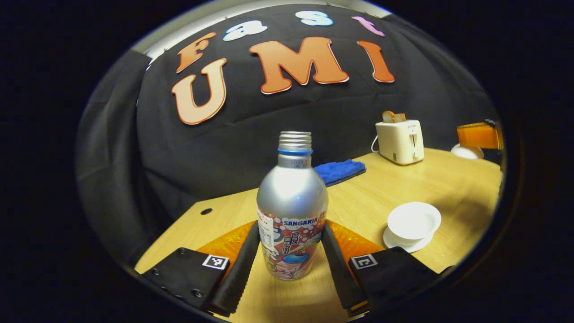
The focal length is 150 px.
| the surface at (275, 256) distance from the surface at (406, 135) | 20.7 in |
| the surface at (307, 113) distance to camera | 20.1 in |
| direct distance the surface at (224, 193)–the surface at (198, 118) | 15.2 in |
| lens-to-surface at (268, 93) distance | 18.4 in |
